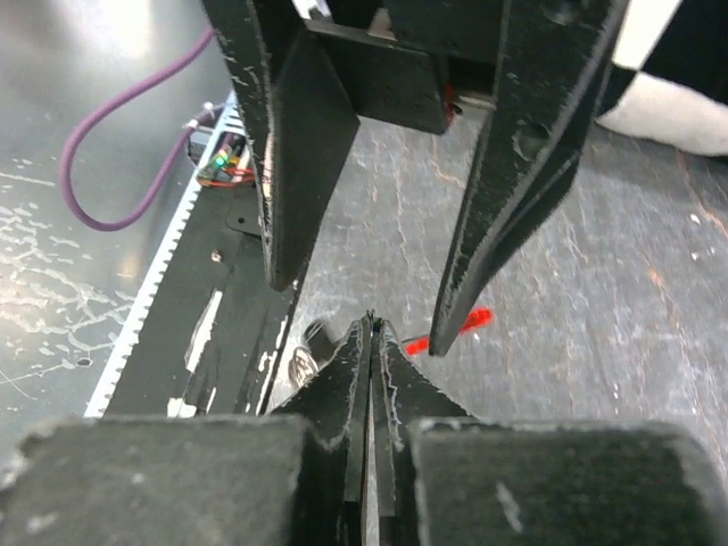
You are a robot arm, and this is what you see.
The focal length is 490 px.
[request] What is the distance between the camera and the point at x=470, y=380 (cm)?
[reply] roughly 41.7 centimeters
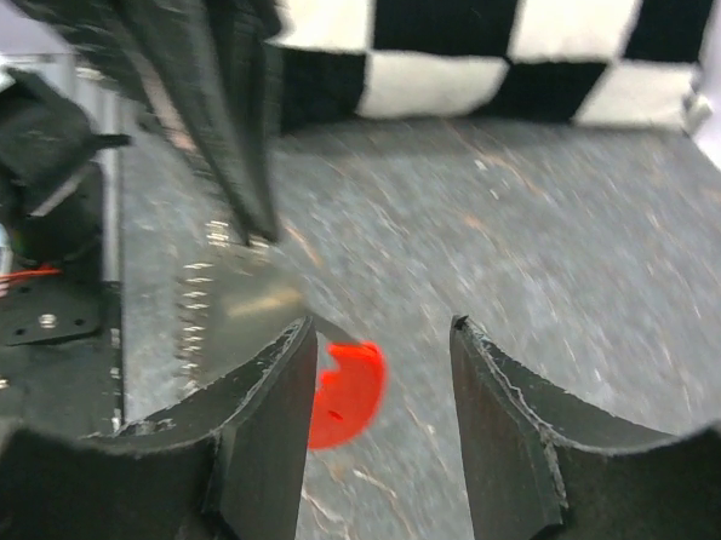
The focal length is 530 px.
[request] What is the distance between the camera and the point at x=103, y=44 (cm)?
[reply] roughly 14.8 centimeters
